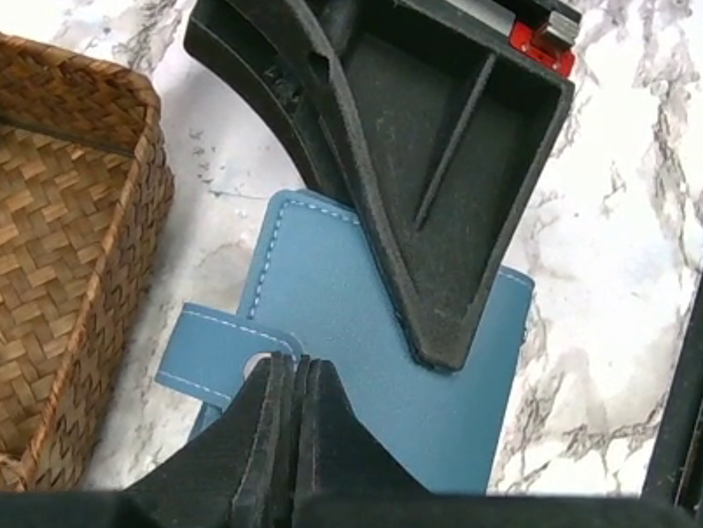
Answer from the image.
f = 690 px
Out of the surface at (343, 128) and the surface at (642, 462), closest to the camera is the surface at (343, 128).
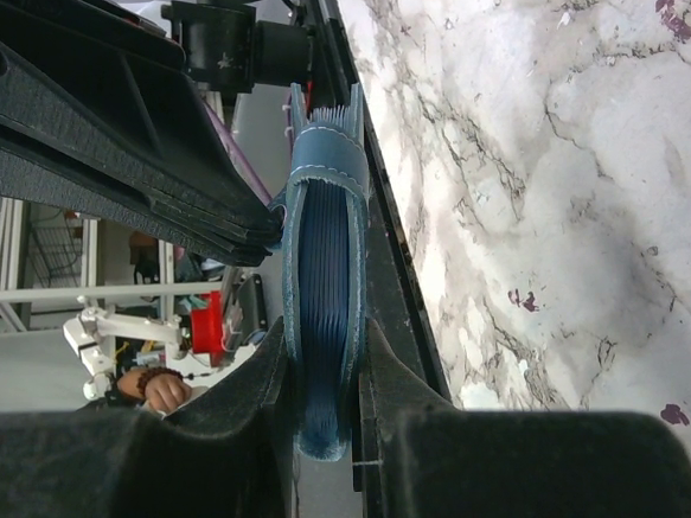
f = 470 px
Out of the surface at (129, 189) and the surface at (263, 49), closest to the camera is the surface at (129, 189).
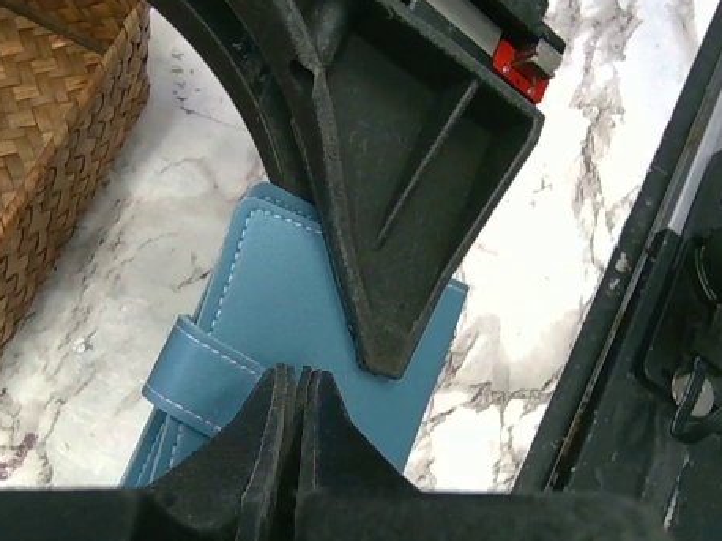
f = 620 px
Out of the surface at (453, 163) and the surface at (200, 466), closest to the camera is the surface at (200, 466).
